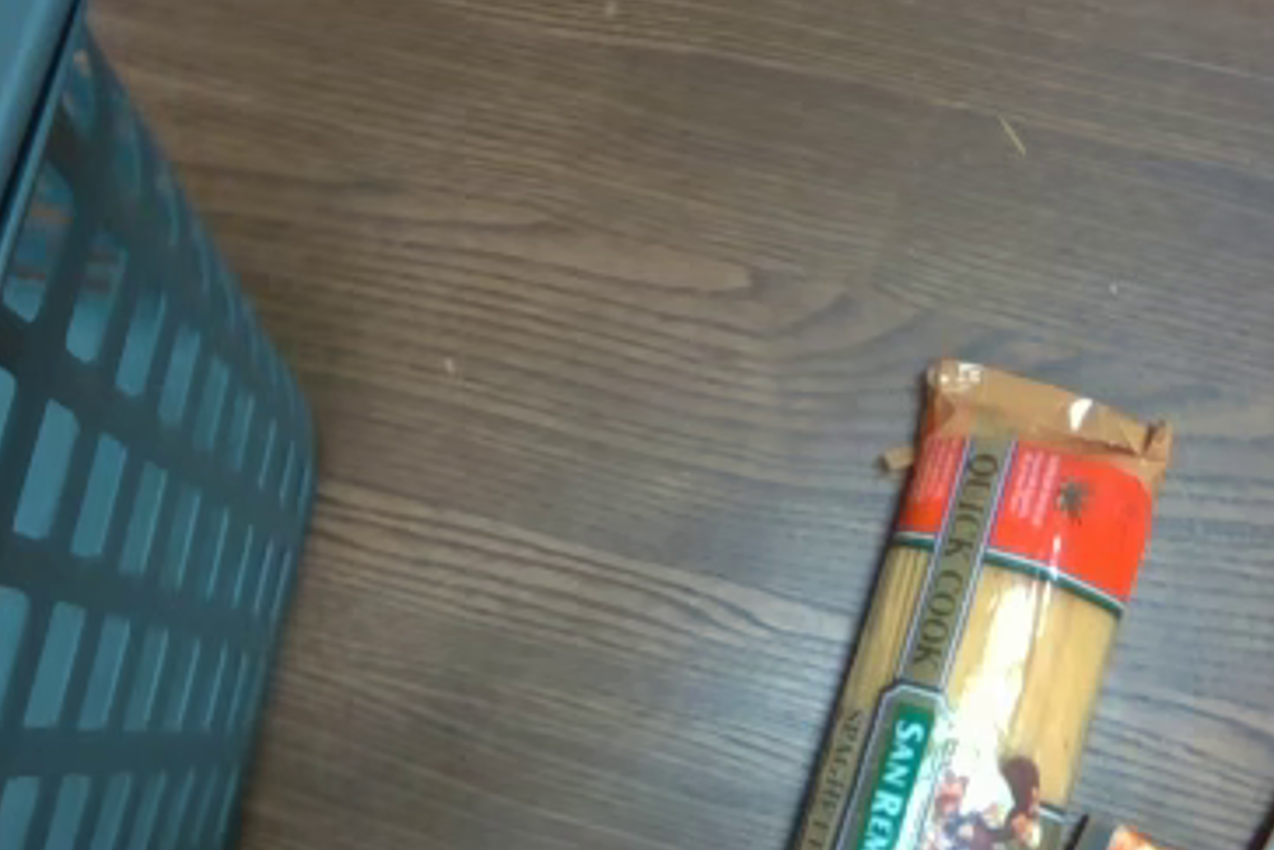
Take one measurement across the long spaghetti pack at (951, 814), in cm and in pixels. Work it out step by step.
Actual size ≈ 8.5 cm
Endpoints: (817, 774), (1061, 848)
Apparent size = √((1061 − 817)² + (848 − 774)²) = 255 px
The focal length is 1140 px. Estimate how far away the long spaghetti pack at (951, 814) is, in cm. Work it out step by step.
Depth = focal length × actual size ÷ apparent size = 1140 × 8.5 ÷ 255 = 38.0 cm
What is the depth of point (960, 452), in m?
0.404
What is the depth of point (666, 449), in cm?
43.0
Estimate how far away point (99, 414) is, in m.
0.239
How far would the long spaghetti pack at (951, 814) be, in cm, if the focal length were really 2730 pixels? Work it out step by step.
Depth = focal length × actual size ÷ apparent size = 2730 × 8.5 ÷ 255 = 91.0 cm
